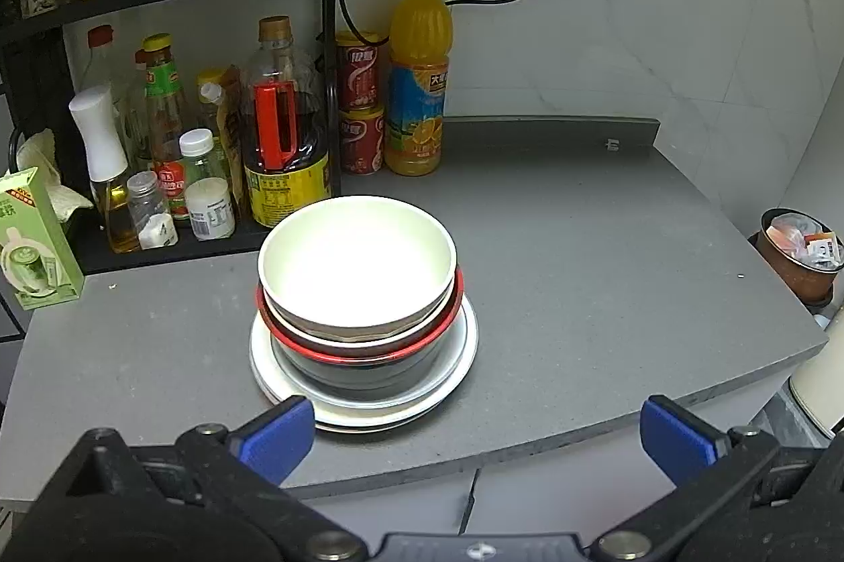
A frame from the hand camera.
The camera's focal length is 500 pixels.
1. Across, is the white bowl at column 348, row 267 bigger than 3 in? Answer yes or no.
yes
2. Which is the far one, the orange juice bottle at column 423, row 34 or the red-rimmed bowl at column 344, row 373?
The orange juice bottle is deeper.
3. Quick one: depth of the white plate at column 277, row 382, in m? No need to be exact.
Depth: 0.37 m.
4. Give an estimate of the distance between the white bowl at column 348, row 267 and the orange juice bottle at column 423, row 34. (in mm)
Close to 313 mm.
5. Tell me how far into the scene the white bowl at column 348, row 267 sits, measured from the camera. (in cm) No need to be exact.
About 41 cm from the camera.
